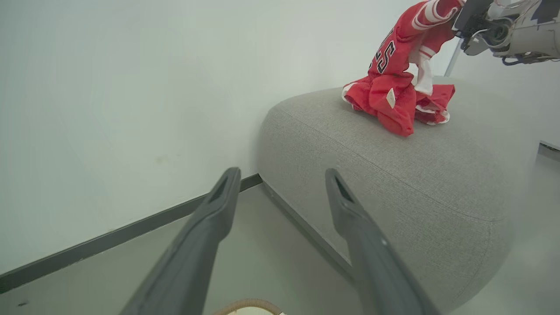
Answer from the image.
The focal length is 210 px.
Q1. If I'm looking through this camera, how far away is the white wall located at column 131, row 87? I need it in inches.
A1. 16.0 inches.

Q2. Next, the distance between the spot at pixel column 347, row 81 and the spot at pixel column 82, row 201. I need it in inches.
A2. 34.1 inches.

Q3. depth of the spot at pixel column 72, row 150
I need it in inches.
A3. 15.5 inches.

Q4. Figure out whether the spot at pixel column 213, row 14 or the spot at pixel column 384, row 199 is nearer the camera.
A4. The spot at pixel column 384, row 199.

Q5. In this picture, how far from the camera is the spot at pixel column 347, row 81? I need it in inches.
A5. 31.5 inches.

